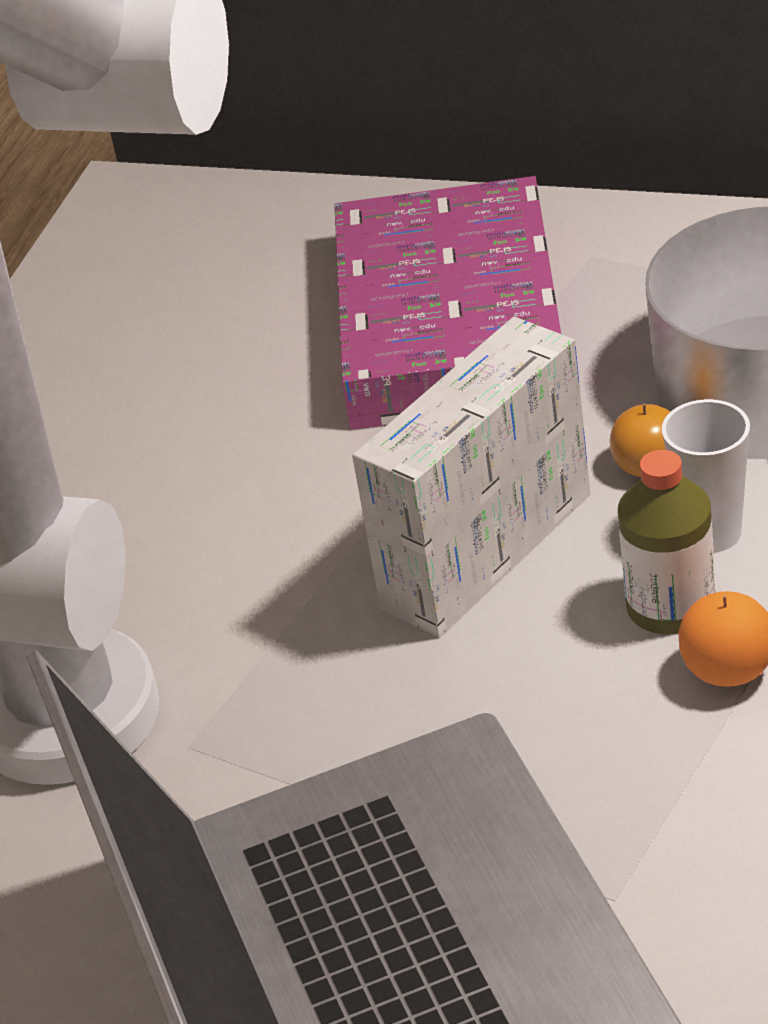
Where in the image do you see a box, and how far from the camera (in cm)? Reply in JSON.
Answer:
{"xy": [433, 286], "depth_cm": 207.5}

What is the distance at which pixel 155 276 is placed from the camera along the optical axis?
2.241m

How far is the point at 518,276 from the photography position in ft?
6.789

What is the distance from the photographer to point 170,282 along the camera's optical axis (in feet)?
7.317

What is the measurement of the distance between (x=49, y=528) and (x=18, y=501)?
0.038 m

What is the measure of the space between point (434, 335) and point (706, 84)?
1.379 feet

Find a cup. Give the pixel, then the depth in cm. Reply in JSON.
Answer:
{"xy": [713, 459], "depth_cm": 177.2}

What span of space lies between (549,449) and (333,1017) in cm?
51.3

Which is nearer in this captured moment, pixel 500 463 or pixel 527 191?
pixel 500 463

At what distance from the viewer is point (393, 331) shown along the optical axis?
80.02 inches

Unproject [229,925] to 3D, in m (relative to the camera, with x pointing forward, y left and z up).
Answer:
(1.579, 0.104, -0.279)

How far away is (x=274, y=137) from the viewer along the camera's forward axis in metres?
2.421

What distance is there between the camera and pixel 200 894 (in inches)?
61.11

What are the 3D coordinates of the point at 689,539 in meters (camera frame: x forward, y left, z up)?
(1.725, -0.225, -0.020)

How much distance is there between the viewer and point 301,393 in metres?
2.073

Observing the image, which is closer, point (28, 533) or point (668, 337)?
point (28, 533)

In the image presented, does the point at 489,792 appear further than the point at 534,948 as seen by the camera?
Yes

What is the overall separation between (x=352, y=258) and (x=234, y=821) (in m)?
0.637

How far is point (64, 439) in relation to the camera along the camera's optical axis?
2.068 m
